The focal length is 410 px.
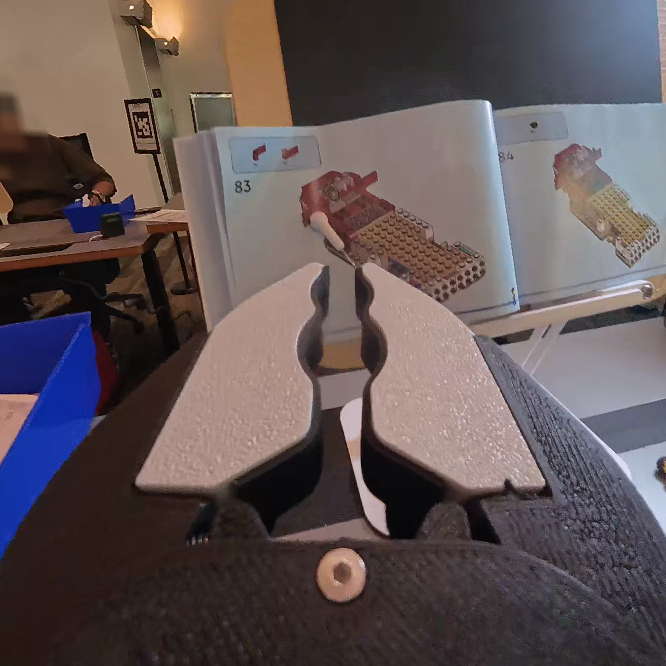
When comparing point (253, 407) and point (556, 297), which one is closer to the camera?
point (253, 407)

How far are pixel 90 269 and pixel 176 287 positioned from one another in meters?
1.404

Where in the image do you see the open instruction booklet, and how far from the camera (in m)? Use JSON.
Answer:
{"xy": [384, 178], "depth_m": 0.231}

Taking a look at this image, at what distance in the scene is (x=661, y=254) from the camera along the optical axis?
0.986 feet

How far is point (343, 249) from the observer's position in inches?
9.26

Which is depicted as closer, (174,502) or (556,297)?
(174,502)

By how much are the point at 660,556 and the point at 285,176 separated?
0.217 meters

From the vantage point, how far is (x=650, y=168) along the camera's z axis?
0.942 feet

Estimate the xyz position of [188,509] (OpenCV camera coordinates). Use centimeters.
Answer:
(-2.1, 2.6, 6.4)

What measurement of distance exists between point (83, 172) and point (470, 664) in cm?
247.9

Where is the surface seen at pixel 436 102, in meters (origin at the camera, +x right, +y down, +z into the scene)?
(0.065, -0.145, 0.240)

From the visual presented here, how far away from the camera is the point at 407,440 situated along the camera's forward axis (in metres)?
0.073

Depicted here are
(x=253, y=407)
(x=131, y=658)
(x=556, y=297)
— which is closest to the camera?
(x=131, y=658)

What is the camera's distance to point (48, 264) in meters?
1.360

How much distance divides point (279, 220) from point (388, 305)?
0.467 feet

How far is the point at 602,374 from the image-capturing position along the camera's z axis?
1.531ft

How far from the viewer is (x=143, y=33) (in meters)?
4.625

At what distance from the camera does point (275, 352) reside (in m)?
0.091
